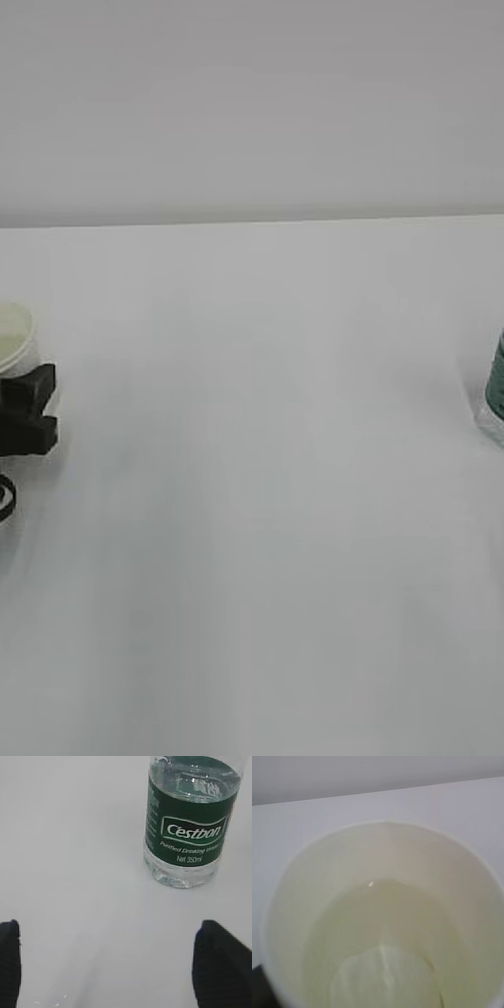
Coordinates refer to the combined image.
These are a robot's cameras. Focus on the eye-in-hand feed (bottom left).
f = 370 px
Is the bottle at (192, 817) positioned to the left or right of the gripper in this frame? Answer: right
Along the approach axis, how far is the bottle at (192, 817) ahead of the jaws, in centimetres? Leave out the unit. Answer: 12.0
